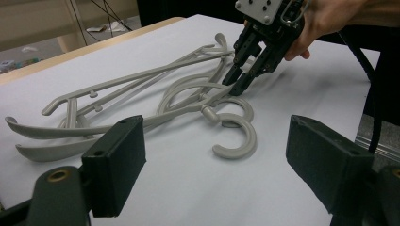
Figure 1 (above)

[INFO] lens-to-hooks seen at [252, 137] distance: 252 millimeters
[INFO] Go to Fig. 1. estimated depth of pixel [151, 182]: 211 millimeters
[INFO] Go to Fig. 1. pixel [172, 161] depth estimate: 232 millimeters
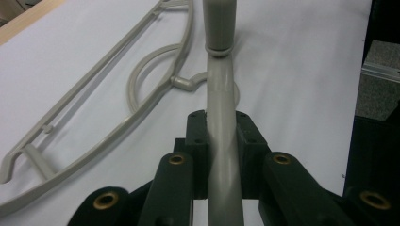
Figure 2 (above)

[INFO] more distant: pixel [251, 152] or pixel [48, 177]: pixel [48, 177]
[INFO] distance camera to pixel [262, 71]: 260 millimeters
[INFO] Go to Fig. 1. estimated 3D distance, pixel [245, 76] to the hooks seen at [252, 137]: 98 millimeters
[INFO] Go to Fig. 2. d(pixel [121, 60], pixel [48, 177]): 170 millimeters
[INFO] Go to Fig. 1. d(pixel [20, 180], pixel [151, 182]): 136 millimeters
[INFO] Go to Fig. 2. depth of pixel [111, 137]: 218 millimeters
